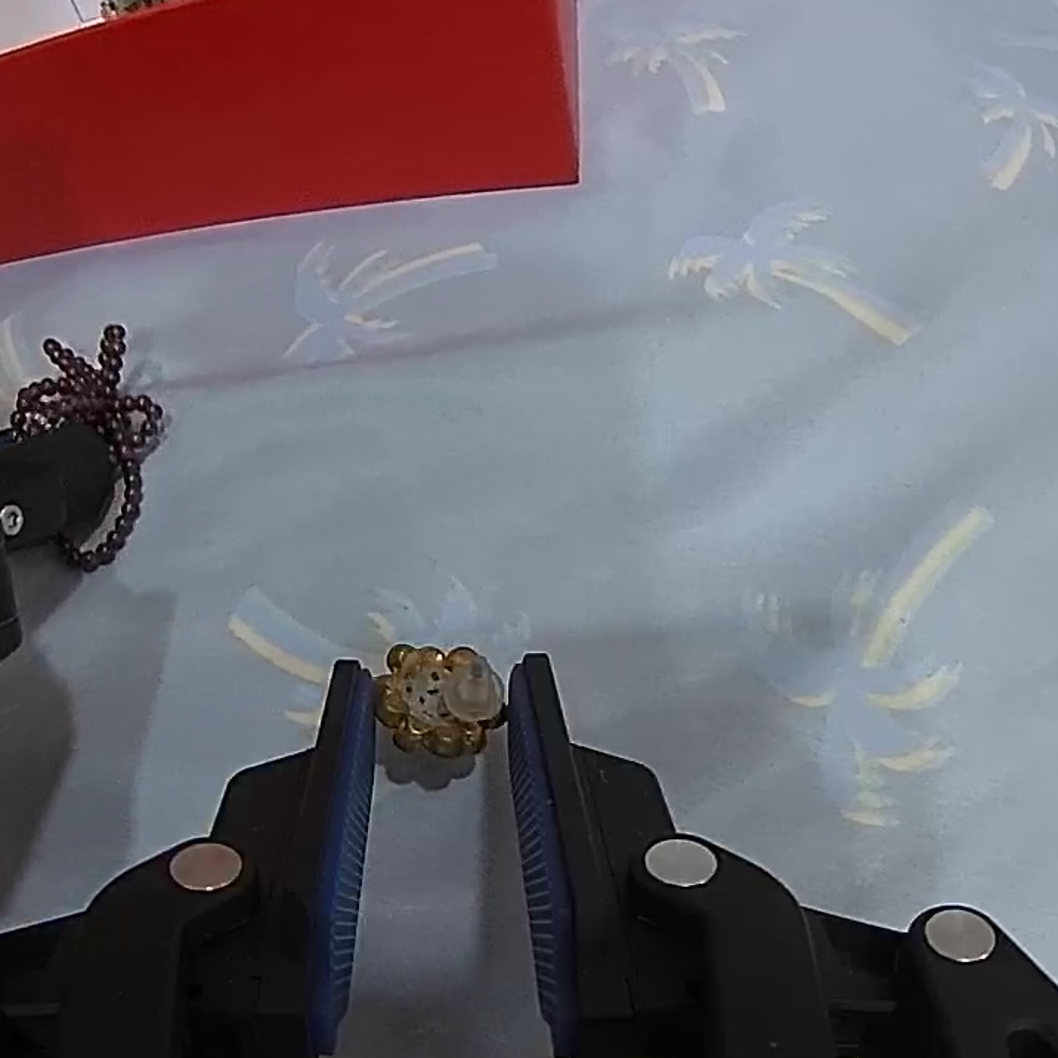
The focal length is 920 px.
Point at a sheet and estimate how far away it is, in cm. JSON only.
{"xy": [1033, 423], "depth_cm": 14.6}
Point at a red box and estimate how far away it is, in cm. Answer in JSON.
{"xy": [402, 62], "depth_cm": 18.9}
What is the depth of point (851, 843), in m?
0.11
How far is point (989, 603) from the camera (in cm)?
12.9
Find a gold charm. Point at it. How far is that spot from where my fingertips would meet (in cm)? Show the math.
Where the fingertips would meet: at (452, 718), depth: about 12.9 cm
Gold charm: at (435, 702), depth: about 12.7 cm
Ahead = object depth - fingertip depth = 12.7 - 12.9 = -0.2 cm
Right of the fingertips: about -0.3 cm
Down from the fingertips: about -0.3 cm
Straight-line distance = sqrt(ahead^2 + right^2 + down^2) = sqrt((-0.2)^2 + (-0.3)^2 + (-0.3)^2) = 0.5 cm
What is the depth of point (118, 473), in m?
0.18
